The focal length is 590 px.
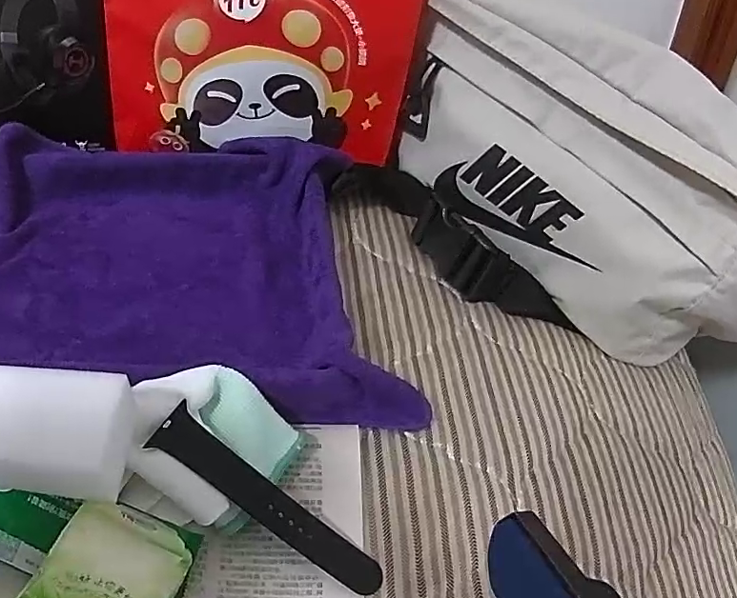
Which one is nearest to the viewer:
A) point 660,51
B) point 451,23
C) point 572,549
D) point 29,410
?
point 29,410

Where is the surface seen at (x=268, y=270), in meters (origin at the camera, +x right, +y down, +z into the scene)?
(-0.068, -0.019, 0.396)

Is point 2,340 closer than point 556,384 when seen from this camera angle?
Yes

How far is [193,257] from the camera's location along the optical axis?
1.287 ft

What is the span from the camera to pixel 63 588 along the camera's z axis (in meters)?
0.20

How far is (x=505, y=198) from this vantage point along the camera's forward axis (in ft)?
1.35

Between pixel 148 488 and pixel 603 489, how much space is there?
0.880 feet

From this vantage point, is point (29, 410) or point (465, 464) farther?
point (465, 464)

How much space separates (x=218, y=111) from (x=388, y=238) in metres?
0.16

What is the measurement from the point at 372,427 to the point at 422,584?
94mm

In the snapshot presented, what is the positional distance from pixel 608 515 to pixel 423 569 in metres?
0.13

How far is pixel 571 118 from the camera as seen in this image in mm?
370

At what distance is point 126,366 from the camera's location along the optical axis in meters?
0.32

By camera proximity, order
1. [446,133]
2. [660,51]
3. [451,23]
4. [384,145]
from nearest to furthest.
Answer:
[660,51]
[451,23]
[446,133]
[384,145]

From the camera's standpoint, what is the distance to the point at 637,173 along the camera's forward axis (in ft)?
1.14

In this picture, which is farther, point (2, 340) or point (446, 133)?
point (446, 133)

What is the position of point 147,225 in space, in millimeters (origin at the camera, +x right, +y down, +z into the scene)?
(-161, -56, 407)

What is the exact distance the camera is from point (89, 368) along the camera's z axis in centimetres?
31.2

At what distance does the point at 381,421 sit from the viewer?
327mm

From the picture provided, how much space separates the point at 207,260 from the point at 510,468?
24.1 centimetres

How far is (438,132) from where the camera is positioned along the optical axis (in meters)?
0.43

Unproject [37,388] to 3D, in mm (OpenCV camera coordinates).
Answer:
(-142, 38, 222)

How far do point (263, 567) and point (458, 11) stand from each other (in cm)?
37.3
